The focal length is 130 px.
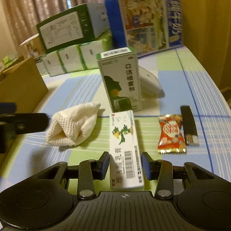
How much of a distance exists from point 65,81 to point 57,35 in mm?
164

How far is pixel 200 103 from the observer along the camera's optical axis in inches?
9.10

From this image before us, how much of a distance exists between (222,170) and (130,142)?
145 millimetres

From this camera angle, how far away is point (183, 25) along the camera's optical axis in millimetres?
430

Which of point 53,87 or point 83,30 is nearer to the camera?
point 83,30

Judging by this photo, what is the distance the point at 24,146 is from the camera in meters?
0.248

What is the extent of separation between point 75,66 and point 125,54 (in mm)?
315

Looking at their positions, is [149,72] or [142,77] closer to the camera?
[142,77]

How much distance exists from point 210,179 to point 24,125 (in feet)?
0.470

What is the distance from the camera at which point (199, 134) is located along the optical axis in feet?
0.610

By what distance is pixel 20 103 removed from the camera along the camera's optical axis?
0.287 metres

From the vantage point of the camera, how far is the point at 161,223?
0.116 ft

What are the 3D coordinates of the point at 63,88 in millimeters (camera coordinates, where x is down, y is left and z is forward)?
(-83, 160, 380)

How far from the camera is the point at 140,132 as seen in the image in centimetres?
21.7

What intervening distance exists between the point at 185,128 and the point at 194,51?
0.530m

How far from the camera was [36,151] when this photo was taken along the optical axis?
22.9 centimetres

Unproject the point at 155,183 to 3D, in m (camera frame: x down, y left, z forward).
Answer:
(0.081, -0.046, 0.139)

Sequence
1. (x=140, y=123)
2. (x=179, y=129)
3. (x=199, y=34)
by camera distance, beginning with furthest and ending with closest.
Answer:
1. (x=199, y=34)
2. (x=140, y=123)
3. (x=179, y=129)

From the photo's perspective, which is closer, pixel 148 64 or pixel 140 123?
pixel 140 123

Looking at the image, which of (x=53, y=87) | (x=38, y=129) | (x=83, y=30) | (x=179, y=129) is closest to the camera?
(x=38, y=129)

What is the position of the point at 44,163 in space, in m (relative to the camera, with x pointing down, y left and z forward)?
(0.085, 0.130, 0.207)

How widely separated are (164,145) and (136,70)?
118mm

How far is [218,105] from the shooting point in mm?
218
